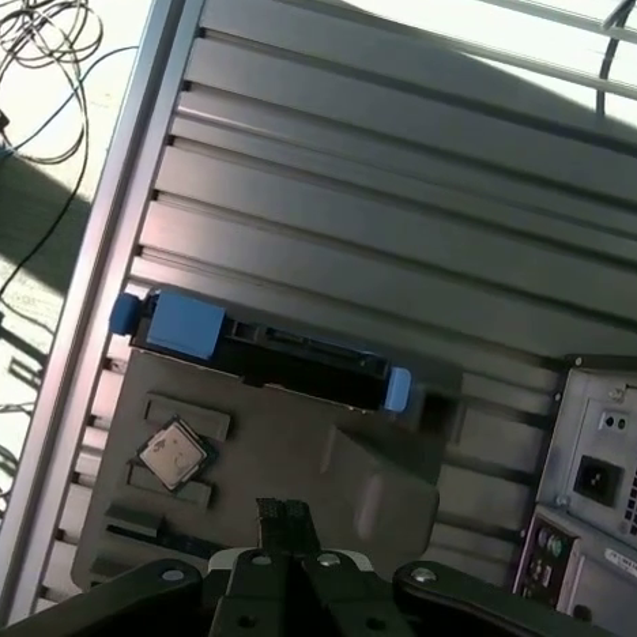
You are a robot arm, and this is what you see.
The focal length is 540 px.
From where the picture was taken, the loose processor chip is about thirty-four centimetres away.
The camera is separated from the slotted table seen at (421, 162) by thirty-seven centimetres.
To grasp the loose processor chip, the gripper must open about four centimetres.
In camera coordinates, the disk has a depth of twenty-one centimetres.
